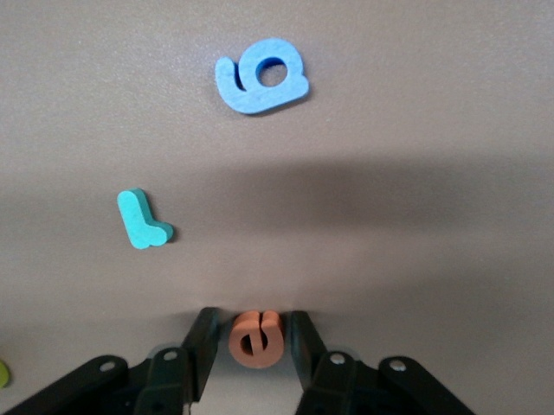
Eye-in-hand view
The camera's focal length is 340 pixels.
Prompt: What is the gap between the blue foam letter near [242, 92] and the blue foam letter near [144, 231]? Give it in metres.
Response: about 0.051 meters

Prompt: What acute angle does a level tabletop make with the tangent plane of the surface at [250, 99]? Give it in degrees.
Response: about 3 deg

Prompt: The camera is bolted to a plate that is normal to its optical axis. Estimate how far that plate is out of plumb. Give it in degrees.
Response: about 77 deg

